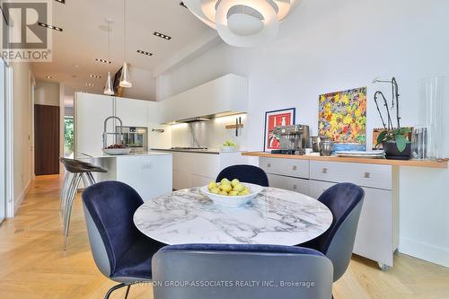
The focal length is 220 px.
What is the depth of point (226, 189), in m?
1.261
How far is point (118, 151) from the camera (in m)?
2.928
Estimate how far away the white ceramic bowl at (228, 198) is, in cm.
119.7
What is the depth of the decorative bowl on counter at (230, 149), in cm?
376.1
